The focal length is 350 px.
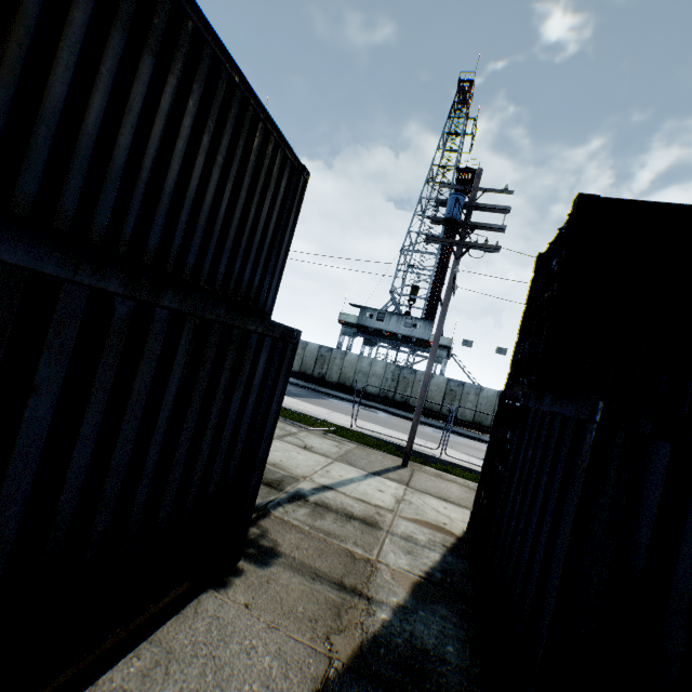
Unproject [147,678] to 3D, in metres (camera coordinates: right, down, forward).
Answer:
(-1.55, 2.60, 2.70)

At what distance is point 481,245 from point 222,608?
10893 mm

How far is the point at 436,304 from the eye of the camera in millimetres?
36219

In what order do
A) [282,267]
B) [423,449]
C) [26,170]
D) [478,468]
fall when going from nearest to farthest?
[26,170] → [282,267] → [478,468] → [423,449]

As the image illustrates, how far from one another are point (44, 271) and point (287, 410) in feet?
44.4

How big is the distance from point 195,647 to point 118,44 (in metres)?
5.39

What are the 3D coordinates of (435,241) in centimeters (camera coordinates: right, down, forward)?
(299, -349, 1159)

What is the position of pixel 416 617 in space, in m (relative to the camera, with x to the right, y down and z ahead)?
(0.86, 3.29, 4.18)

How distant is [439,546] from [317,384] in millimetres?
23783

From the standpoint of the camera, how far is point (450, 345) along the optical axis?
104 feet

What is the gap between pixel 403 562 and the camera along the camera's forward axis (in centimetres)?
533

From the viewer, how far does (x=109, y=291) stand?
6.66 ft

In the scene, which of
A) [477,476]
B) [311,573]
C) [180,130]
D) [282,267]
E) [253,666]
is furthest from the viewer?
[477,476]

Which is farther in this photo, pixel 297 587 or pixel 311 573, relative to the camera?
pixel 311 573

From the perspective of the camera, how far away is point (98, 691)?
8.29 ft

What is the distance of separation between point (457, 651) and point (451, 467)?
9764mm

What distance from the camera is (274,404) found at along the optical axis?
423 cm

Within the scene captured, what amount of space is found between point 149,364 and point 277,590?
126 inches

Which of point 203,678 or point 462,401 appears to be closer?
point 203,678

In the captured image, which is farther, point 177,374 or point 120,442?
point 177,374

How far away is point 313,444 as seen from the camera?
10602 millimetres

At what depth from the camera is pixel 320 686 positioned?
119 inches

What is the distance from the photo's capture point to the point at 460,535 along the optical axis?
6855 mm
